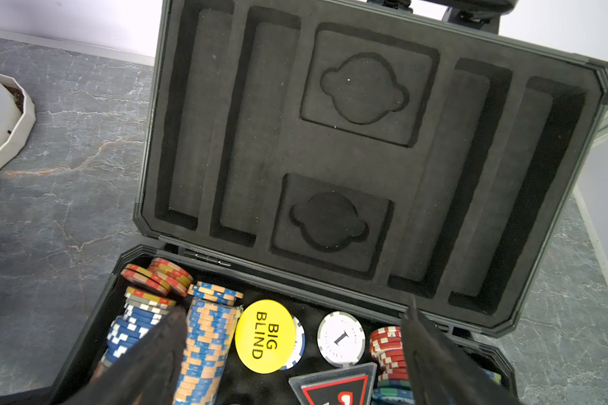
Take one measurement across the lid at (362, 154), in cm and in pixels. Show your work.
Real size ≈ 31.4 cm
Edge pixels: (152, 102), (563, 204)
Size in pixels = √((563 − 152)² + (204 − 102)²) = 423 px
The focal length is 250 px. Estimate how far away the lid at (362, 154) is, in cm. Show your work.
Distance from the camera = focal length × real size ÷ size in pixels = 250 × 31.4 ÷ 423 = 18.6 cm
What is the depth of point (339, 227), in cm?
20.2
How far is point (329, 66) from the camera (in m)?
0.18
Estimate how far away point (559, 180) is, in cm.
17.5
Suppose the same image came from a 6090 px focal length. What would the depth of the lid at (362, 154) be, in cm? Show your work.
Distance from the camera = focal length × real size ÷ size in pixels = 6090 × 31.4 ÷ 423 = 452.1 cm
